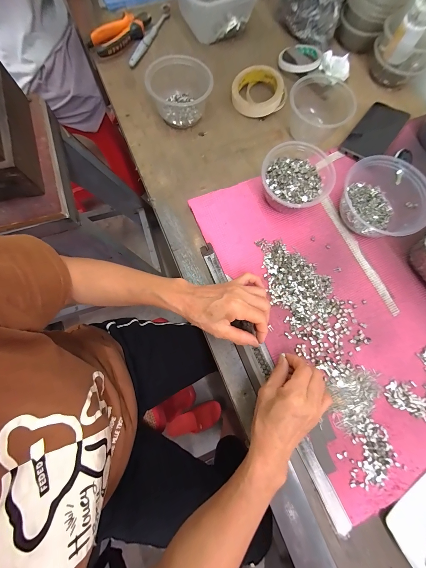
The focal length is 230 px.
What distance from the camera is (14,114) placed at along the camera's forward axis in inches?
17.46

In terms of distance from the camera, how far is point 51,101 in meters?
0.669

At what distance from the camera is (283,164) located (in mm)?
379

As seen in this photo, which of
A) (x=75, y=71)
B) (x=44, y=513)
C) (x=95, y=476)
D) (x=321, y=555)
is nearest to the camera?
(x=44, y=513)

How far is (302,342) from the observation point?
14.00 inches

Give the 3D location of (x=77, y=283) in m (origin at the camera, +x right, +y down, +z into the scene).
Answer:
(-0.192, -0.001, 0.327)

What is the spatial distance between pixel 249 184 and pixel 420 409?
0.440 m

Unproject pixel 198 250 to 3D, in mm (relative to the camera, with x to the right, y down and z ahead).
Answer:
(-24, -57, 396)

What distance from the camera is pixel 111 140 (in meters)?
1.148

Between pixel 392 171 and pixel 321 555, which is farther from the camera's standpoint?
pixel 392 171

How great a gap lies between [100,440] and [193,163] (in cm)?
45.7

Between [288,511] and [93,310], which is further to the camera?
[93,310]

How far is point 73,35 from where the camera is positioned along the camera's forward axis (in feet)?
2.039

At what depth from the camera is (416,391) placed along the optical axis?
1.125ft

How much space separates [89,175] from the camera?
0.692 metres

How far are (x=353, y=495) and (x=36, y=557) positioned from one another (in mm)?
362

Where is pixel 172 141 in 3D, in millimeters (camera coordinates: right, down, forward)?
(-78, -275, 448)

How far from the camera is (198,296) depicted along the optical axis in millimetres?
312

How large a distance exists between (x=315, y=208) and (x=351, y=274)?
0.131 metres

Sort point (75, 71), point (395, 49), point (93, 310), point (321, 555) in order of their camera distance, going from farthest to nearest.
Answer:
point (93, 310) → point (75, 71) → point (395, 49) → point (321, 555)

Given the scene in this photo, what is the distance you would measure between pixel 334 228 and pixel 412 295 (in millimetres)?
166

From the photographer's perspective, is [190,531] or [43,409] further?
[190,531]

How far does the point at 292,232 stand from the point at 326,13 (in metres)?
0.465
